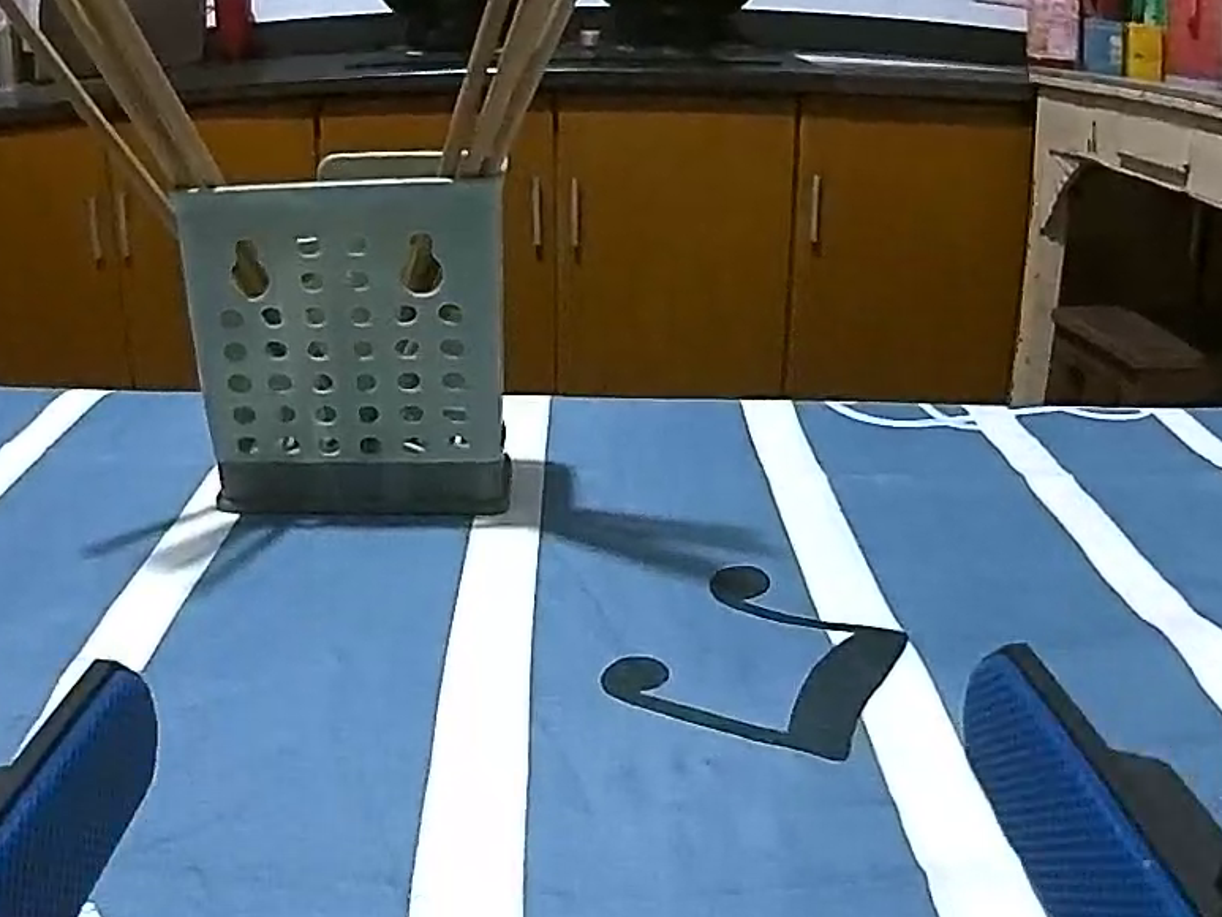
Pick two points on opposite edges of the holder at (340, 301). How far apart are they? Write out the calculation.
Physical size ~ 12.8 cm
Edges: (195, 340), (502, 331)
Size in pixels = sqrt((502 - 195)**2 + (340 - 331)**2) = 307 px
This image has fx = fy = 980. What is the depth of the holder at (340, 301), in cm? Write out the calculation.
Distance = focal length * physical size / size in pixels = 980 * 12.8 / 307 = 40.9 cm
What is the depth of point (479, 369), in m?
0.393
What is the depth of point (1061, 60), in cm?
181.7
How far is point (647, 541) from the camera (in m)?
0.394
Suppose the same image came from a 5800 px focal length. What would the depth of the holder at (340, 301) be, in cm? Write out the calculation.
Distance = focal length * physical size / size in pixels = 5800 * 12.8 / 307 = 241.8 cm
